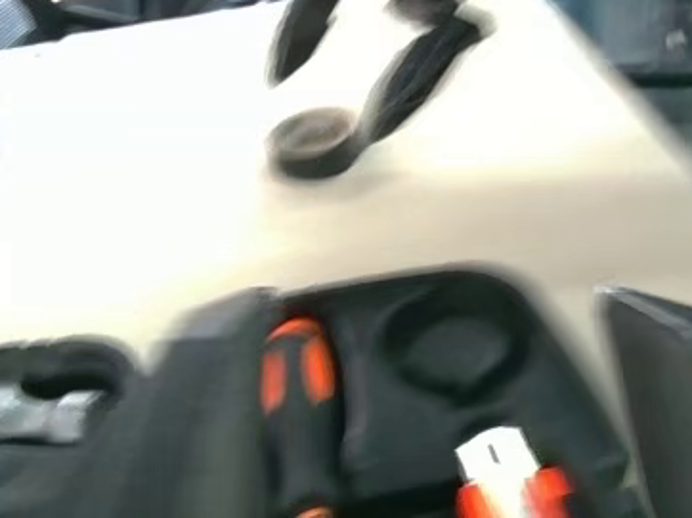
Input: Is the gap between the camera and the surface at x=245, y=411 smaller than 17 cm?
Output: yes
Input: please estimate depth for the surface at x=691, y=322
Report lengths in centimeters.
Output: approximately 8.3 cm
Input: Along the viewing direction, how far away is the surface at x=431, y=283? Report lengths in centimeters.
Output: approximately 29.4 cm
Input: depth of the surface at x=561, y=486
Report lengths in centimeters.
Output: approximately 22.0 cm
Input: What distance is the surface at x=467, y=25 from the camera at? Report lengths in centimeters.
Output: approximately 36.0 cm
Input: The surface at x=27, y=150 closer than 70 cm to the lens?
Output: yes
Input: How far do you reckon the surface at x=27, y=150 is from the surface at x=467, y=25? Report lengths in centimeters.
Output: approximately 30.8 cm
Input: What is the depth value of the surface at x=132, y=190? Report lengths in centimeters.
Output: approximately 44.3 cm
